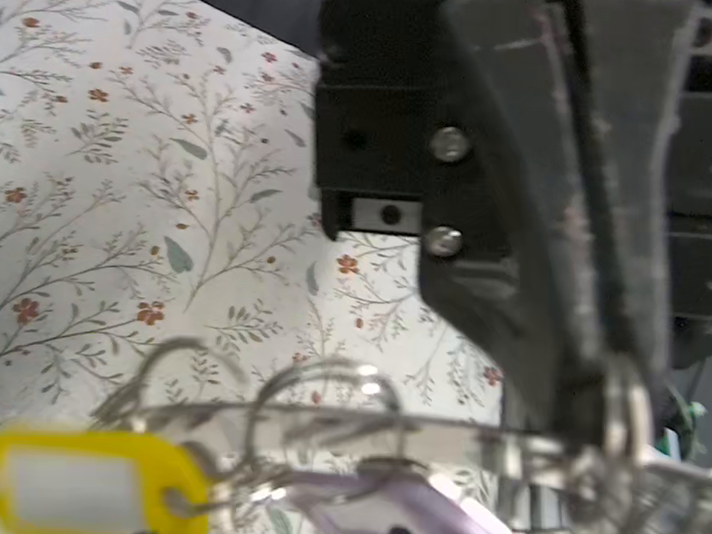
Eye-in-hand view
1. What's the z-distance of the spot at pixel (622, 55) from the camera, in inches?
4.2
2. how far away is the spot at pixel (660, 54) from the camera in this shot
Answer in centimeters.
10.6
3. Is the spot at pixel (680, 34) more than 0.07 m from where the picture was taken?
Yes
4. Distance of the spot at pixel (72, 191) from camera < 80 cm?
Yes
